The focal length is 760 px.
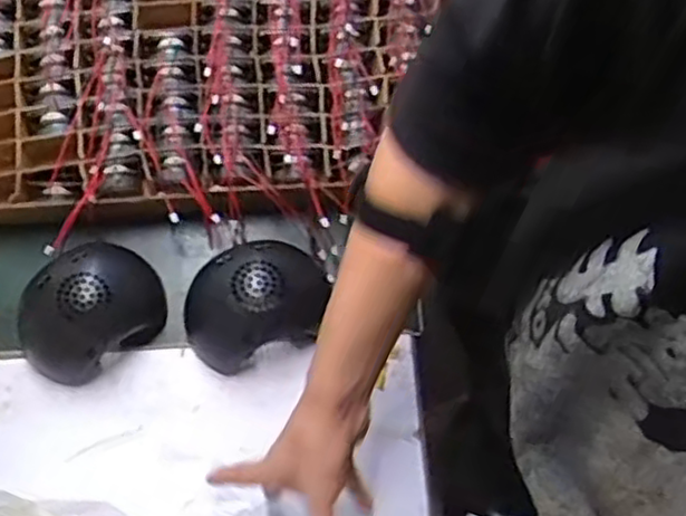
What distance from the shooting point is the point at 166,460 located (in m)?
0.644

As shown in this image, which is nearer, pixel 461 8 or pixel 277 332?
pixel 461 8

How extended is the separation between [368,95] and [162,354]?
299mm

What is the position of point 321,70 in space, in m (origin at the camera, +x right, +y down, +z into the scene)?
(-0.021, -0.169, 0.710)

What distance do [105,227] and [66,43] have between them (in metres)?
0.172

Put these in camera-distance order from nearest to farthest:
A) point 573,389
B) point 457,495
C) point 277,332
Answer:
point 573,389 < point 277,332 < point 457,495

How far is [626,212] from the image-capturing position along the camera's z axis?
33.4cm

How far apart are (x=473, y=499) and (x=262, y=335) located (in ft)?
2.813

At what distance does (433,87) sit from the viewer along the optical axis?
43.0 centimetres

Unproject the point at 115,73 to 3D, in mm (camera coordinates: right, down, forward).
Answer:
(-208, -168, 689)

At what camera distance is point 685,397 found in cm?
34.6

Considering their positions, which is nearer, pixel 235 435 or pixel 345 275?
pixel 345 275

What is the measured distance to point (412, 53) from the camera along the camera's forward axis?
0.721 m

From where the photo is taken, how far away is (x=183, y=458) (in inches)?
25.45

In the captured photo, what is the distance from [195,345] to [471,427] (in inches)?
31.86

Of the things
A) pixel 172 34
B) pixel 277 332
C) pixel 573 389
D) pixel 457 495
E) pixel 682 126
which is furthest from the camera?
pixel 457 495

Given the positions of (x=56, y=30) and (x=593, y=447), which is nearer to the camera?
(x=593, y=447)

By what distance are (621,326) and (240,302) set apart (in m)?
0.342

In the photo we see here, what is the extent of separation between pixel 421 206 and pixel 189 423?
1.049 feet

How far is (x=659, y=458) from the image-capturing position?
1.238 ft

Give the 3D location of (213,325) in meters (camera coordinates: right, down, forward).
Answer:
(-0.111, 0.058, 0.645)

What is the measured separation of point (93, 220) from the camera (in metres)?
0.685

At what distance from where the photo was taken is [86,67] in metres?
0.688
